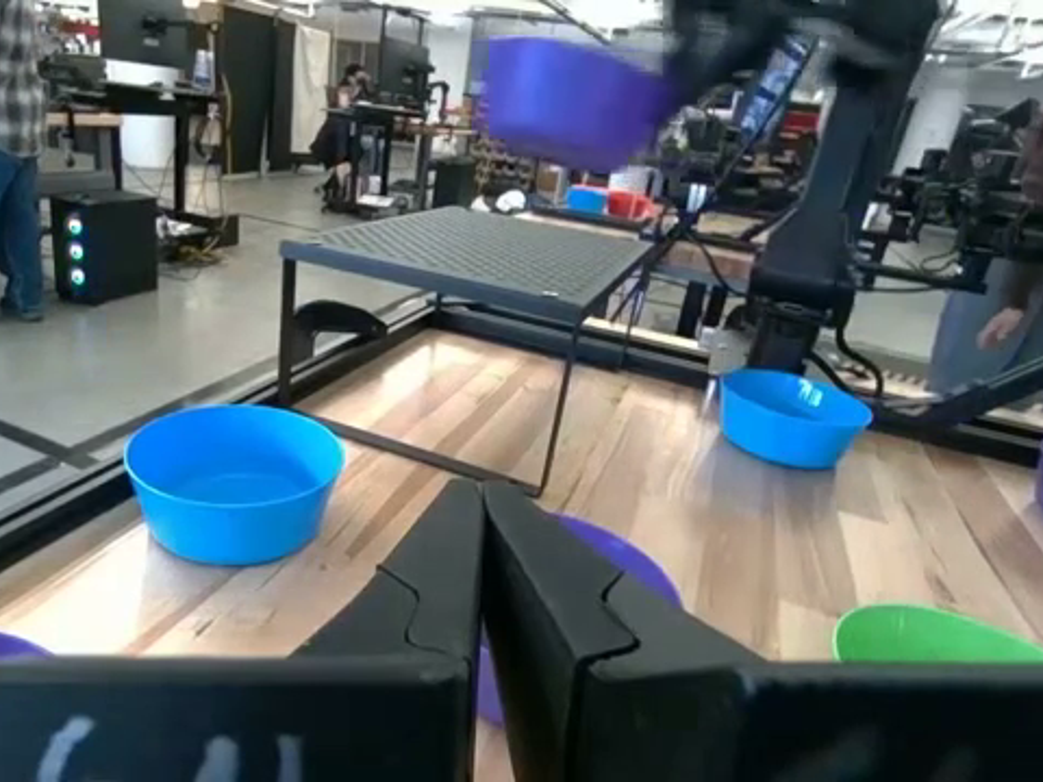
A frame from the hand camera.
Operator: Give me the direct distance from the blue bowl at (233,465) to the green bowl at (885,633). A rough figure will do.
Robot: 0.35 metres
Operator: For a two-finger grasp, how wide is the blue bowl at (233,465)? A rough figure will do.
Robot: 0.10 metres
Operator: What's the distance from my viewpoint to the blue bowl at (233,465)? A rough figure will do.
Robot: 0.43 metres
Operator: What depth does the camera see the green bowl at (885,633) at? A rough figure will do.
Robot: 0.32 metres
